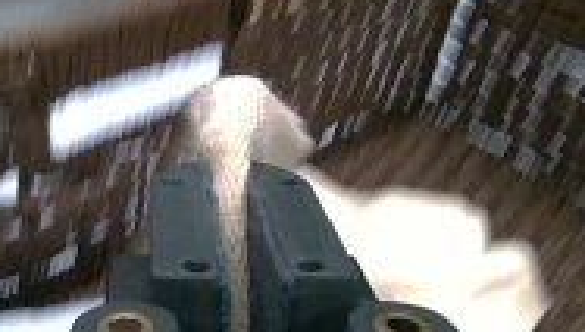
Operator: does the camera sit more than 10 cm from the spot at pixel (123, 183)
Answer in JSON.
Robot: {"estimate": true}
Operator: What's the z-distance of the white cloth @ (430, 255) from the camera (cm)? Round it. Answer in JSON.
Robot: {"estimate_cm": 27}
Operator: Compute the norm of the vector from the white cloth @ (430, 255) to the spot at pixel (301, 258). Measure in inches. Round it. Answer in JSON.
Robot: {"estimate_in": 8}
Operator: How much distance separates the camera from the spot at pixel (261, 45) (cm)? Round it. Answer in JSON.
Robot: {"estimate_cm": 27}
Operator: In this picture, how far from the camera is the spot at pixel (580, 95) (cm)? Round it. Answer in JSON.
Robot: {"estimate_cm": 33}
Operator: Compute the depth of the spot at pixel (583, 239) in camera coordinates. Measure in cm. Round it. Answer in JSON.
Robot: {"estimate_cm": 33}
